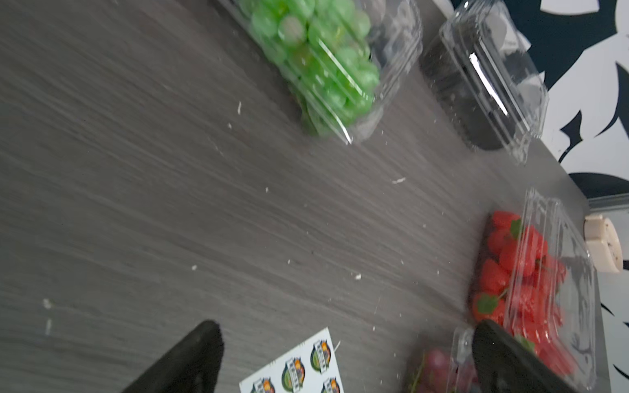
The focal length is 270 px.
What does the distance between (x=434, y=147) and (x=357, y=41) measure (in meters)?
0.205

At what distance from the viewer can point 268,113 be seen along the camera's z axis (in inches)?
9.24

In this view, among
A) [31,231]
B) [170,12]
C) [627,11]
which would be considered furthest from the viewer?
[627,11]

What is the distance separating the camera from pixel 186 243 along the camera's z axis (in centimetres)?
19.1

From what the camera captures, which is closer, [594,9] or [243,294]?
[243,294]

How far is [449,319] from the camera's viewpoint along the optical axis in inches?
11.95

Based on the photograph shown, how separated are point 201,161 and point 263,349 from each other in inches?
5.21

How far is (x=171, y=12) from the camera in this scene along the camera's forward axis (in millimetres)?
208

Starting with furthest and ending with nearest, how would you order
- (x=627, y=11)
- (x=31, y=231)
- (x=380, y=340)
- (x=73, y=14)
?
(x=627, y=11) → (x=380, y=340) → (x=73, y=14) → (x=31, y=231)

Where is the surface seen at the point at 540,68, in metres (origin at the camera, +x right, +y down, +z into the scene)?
(0.444, -0.236, 0.478)

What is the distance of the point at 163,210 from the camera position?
18.7cm

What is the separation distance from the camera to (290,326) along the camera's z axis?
0.708 ft

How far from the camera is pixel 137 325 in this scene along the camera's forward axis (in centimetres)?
17.2

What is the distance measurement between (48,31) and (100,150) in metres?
0.071

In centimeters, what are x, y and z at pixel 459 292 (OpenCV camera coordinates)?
(17.8, 10.9, 32.2)

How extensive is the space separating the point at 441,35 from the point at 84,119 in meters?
0.347

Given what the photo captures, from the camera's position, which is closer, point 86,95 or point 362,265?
point 86,95

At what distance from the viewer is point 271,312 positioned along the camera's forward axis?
21.0cm

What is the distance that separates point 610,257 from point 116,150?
0.912 metres

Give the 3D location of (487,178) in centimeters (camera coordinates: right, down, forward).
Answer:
(27.8, -2.7, 40.8)

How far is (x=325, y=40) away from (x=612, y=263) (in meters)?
0.829

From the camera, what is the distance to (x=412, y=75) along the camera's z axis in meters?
0.354

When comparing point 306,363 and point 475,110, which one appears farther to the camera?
point 475,110
